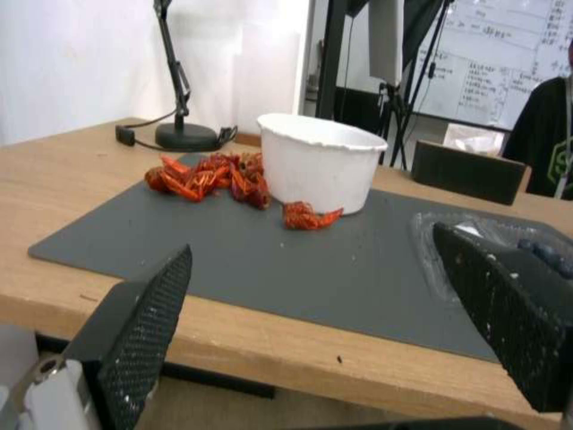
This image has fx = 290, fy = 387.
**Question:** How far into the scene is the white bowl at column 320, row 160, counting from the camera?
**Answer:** The camera is 41.9 cm from the white bowl at column 320, row 160.

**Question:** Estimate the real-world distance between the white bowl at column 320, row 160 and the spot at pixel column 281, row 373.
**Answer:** It's about 25.1 cm.

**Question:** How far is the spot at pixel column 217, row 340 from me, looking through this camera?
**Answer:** About 23.2 cm.

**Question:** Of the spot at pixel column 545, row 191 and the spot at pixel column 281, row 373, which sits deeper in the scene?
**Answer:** My answer is the spot at pixel column 545, row 191.

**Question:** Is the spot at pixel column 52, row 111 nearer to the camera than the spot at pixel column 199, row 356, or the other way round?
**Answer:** That's the spot at pixel column 199, row 356.

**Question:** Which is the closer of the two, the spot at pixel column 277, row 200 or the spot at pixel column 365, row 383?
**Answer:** Should be the spot at pixel column 365, row 383.

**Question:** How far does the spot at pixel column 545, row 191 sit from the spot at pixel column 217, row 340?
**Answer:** ~208.6 cm

